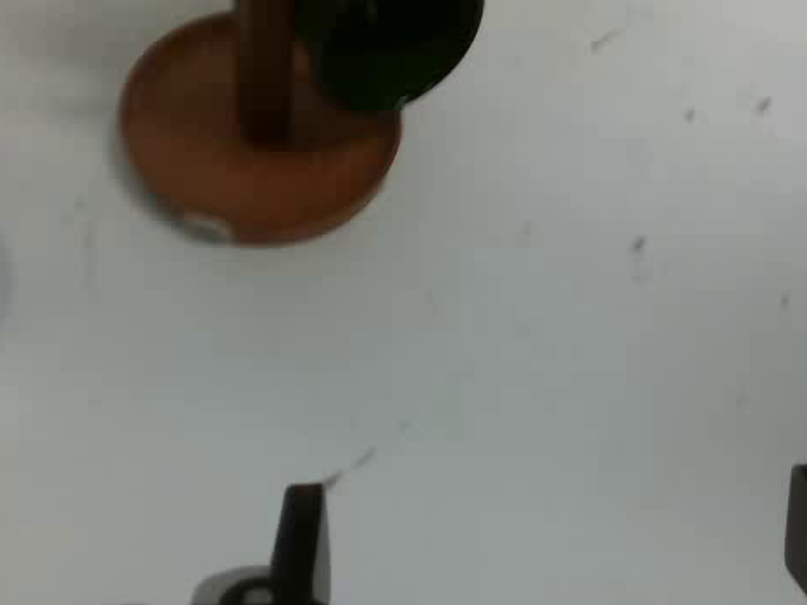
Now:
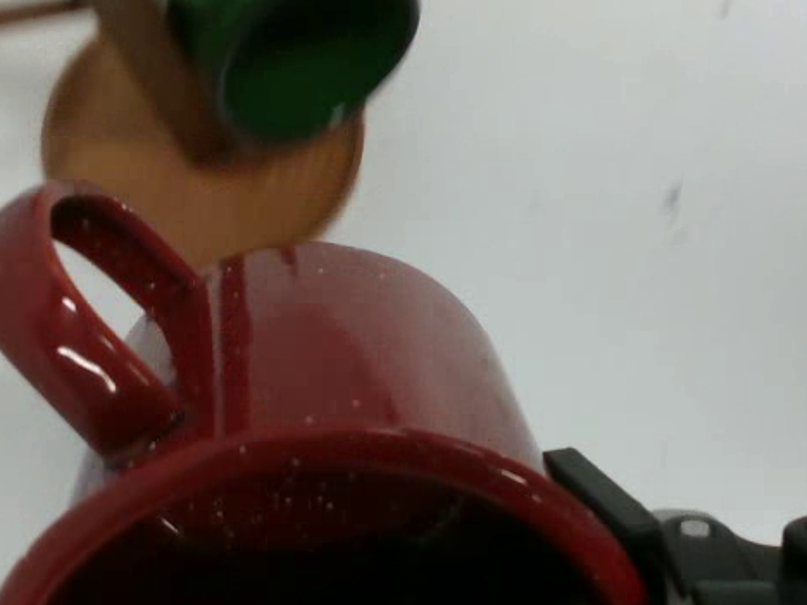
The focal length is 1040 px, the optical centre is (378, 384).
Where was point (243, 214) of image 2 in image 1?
[286, 185]
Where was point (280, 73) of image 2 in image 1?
[360, 53]
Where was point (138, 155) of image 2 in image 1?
[203, 124]
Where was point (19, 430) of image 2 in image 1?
[46, 321]
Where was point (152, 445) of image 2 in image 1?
out of view
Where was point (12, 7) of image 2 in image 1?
out of view
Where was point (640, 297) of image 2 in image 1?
[607, 314]
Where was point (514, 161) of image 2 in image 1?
[514, 196]
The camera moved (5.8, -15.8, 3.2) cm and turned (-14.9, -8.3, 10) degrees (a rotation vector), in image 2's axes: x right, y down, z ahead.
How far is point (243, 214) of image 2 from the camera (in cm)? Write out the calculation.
Same point in image 1: (286, 185)
Lens distortion: small
Corrected for the turn = (286, 185) rotated by (14.9, 8.3, -10) degrees = (375, -107)
Parallax in y = -107 - 214 = -321 px
Pixels from centre = -107 - 384 = -491 px
Depth = (focal length * move down - pixels from centre * move ahead) / parallax = (1040 * (-15.8) - (-491) * 3.2) / (-321) = (-16432 - (-1571.2)) / (-321) = -14860.8 / (-321) = 46.3 cm
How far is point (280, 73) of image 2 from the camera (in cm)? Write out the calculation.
Same point in image 1: (360, 53)
Lens distortion: small
Corrected for the turn = (360, 53) rotated by (14.9, 8.3, -10) degrees = (428, -285)
Parallax in y = -285 - 73 = -358 px
Pixels from centre = -285 - 384 = -669 px
Depth = (focal length * move down - pixels from centre * move ahead) / parallax = (1040 * (-15.8) - (-669) * 3.2) / (-358) = (-16432 - (-2140.8)) / (-358) = -14291.2 / (-358) = 39.9 cm
